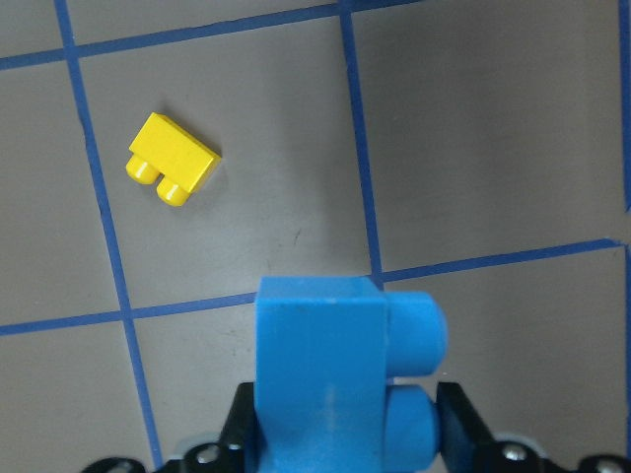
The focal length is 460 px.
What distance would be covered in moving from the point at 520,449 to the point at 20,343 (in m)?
0.47

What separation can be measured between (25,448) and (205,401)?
19.1 centimetres

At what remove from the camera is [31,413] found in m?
0.45

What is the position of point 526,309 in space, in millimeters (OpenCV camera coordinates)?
(202, 69, 443)

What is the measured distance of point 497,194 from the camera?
0.42 metres

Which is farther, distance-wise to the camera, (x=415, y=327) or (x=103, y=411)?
(x=103, y=411)

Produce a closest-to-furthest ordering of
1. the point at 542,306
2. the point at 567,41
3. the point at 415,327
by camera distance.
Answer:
the point at 415,327
the point at 567,41
the point at 542,306

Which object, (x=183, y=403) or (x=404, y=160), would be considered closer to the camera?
(x=404, y=160)

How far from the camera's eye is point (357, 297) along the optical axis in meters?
0.13

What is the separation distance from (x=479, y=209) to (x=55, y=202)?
391mm

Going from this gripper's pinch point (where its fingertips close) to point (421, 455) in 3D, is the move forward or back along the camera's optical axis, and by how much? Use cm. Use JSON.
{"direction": "back", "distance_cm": 2.3}

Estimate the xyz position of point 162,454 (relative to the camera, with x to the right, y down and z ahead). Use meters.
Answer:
(-0.157, 0.219, 0.461)

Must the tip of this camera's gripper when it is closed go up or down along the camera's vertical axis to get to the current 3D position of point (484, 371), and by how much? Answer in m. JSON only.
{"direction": "down", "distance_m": 0.074}

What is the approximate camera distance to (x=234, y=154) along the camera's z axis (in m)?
0.41

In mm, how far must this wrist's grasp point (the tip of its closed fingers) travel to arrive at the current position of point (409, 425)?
27

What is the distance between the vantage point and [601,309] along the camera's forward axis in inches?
17.49

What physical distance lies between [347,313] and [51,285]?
40.0cm

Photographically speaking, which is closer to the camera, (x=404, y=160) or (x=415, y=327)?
(x=415, y=327)

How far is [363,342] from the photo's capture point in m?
0.13

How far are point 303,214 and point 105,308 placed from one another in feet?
0.69

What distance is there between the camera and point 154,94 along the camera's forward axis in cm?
40.5

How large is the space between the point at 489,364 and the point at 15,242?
46.7cm

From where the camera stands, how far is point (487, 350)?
0.45m

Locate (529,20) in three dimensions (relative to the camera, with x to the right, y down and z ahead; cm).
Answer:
(18.5, -19.1, 39.9)

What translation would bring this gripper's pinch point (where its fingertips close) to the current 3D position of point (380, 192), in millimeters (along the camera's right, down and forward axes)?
(45, -100, 262)

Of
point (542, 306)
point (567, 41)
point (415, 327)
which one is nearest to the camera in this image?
point (415, 327)

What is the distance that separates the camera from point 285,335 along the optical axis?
128mm
